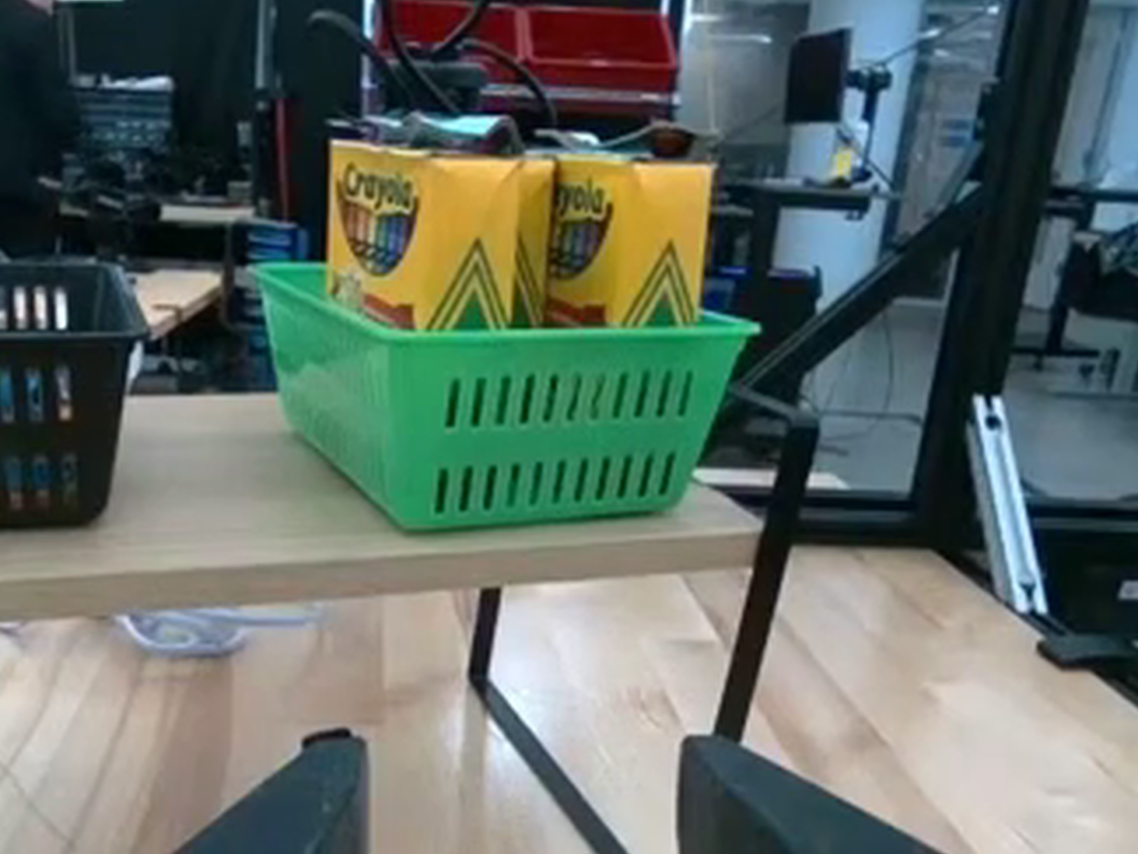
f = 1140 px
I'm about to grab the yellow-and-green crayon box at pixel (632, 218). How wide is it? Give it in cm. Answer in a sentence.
A grasp on the yellow-and-green crayon box at pixel (632, 218) requires a jaw opening of about 4.2 centimetres.
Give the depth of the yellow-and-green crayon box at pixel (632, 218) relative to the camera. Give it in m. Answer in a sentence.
The camera sees the yellow-and-green crayon box at pixel (632, 218) at a depth of 0.306 metres.
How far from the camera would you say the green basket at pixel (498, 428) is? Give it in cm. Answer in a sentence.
Seen from the camera, the green basket at pixel (498, 428) lies at a depth of 30.2 centimetres.
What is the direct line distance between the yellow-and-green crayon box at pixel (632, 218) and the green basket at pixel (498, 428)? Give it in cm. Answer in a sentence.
The distance from the yellow-and-green crayon box at pixel (632, 218) to the green basket at pixel (498, 428) is 6.8 centimetres.
